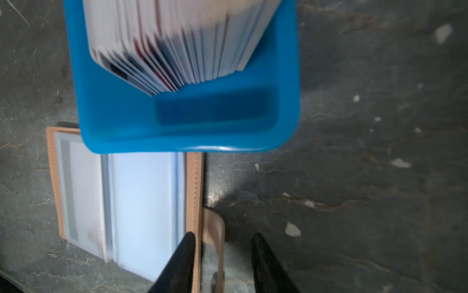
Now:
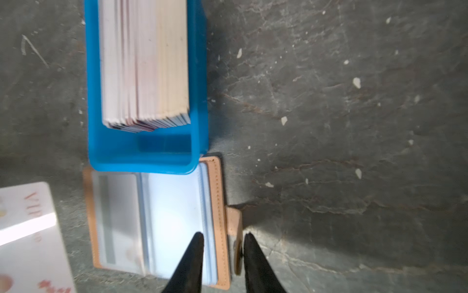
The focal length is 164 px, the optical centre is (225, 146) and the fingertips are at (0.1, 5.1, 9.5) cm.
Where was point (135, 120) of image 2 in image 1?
[153, 39]
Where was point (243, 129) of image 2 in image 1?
[344, 65]
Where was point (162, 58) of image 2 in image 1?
out of view
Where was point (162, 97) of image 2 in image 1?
out of view
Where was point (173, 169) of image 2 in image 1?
[234, 143]
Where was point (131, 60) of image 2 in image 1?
out of view
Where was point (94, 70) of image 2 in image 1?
out of view
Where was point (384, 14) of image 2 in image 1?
out of view
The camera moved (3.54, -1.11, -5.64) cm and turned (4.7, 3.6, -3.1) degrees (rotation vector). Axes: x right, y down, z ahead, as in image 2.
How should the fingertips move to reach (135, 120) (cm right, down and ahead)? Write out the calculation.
In image 1: (153, 39)
Lens distortion: small
With the camera's turn undone = (153, 39) rotated by (-4.7, -3.6, 3.1) degrees = (150, 51)
Parallax in y = 51 − 120 = -69 px
Pixels from centre = 51 − 146 = -95 px
Depth = (focal length × move down − pixels from centre × move ahead) ÷ parallax = (164 × (-1.11) − (-95) × (-5.64)) ÷ (-69) = (-182.04 − 535.8) ÷ (-69) = -717.84 ÷ (-69) = 10.4 cm
Right of the camera = (x − centre x) × depth ÷ focal length = (135 − 225) × 10.4 ÷ 164 = -5.7 cm
Down from the camera = (y − centre y) × depth ÷ focal length = (120 − 146) × 10.4 ÷ 164 = -1.6 cm
Offset = (right, down, depth) − fingertips = (-5.7, -1.6, 10.4) − (0.1, 5.1, 9.5) = (-5.8, -6.7, 0.9) cm
If I closed now, would that point be between the fingertips? no
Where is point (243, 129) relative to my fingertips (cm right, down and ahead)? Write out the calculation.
In image 1: (344, 65)
Lens distortion: small
With the camera's turn undone = (344, 65) rotated by (-4.7, -3.6, 3.1) degrees = (329, 90)
Parallax in x = 329 − 243 = 86 px
Pixels from centre = 329 − 225 = 104 px
Depth = (focal length × move right − pixels from centre × move ahead) ÷ parallax = (164 × 3.54 − 104 × (-5.64)) ÷ 86 = (580.56 − (-586.56)) ÷ 86 = 1167.12 ÷ 86 = 13.6 cm
Right of the camera = (x − centre x) × depth ÷ focal length = (243 − 225) × 13.6 ÷ 164 = 1.5 cm
Down from the camera = (y − centre y) × depth ÷ focal length = (129 − 146) × 13.6 ÷ 164 = -1.4 cm
Offset = (right, down, depth) − fingertips = (1.5, -1.4, 13.6) − (0.1, 5.1, 9.5) = (1.4, -6.5, 4.1) cm
If I closed now, would that point be between the fingertips? no
